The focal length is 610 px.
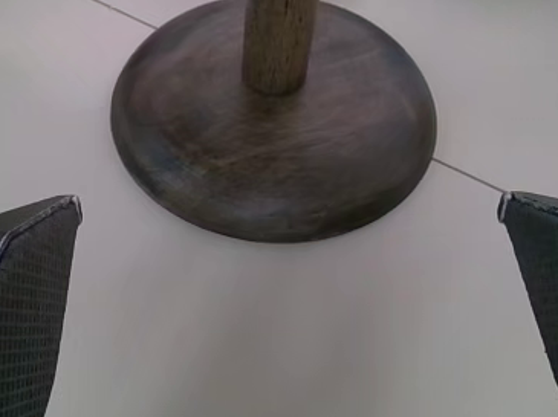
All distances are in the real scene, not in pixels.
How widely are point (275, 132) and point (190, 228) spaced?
5.6 cm

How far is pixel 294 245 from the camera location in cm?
23.9

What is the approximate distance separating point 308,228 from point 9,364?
0.174 metres

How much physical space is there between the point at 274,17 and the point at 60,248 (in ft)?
0.527

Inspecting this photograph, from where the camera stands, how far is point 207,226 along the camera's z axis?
23.7cm

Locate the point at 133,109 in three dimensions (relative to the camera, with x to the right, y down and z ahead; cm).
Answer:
(-6.4, -4.4, 26.2)

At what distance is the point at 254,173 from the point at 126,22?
0.129 meters

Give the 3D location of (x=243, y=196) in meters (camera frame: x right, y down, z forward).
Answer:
(-0.014, -0.005, 0.240)

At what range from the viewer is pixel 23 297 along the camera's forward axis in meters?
0.073

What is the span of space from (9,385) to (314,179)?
0.617 ft

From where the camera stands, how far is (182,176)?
0.243 m

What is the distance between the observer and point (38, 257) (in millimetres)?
79

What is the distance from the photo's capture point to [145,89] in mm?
267

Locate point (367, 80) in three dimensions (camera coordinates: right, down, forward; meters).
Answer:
(0.040, -0.059, 0.280)

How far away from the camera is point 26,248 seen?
0.075 metres

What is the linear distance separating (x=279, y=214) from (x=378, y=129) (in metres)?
0.063

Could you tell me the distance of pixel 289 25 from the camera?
228mm

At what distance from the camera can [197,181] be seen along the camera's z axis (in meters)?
0.242
